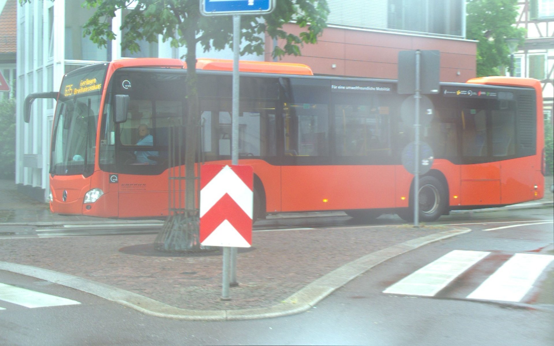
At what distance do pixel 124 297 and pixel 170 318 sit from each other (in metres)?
0.78

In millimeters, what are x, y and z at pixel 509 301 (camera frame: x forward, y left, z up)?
(9620, -2279, -1274)

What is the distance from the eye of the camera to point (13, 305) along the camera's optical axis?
9.25 metres

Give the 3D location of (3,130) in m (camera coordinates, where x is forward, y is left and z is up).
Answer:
(32.21, 8.86, 1.25)

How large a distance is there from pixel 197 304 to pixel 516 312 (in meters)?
2.91

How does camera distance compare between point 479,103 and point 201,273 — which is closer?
point 201,273

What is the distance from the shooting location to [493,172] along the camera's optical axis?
20.6 metres

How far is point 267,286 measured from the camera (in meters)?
9.09

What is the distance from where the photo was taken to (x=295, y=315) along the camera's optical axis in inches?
349

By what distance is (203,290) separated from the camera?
9.22 m

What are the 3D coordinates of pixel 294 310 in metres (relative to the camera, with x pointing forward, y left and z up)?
(8.95, -0.18, -1.27)

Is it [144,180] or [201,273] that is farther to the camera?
[144,180]

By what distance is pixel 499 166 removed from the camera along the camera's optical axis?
20.8 meters

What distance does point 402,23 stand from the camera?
26.6 m

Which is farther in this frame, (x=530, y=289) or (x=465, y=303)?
(x=530, y=289)

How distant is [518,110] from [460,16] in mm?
7547

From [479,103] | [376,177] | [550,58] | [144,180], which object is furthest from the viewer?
[550,58]

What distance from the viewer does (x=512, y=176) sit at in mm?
20962

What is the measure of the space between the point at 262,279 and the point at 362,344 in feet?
10.8

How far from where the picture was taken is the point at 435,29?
27.3 metres

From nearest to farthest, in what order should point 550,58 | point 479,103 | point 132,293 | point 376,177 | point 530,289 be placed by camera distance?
point 132,293 < point 530,289 < point 376,177 < point 479,103 < point 550,58

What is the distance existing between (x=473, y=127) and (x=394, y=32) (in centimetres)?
663

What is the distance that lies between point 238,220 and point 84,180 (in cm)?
847
